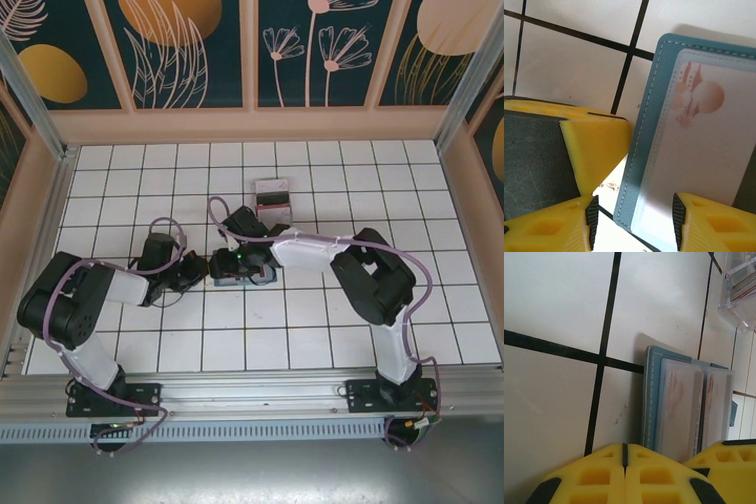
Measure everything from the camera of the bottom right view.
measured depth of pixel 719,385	14.4 centimetres
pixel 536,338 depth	6.2 centimetres
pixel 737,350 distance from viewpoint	25.7 centimetres
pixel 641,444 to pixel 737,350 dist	21.3 centimetres
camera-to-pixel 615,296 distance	8.7 centimetres
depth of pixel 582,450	8.1 centimetres
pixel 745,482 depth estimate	10.9 centimetres
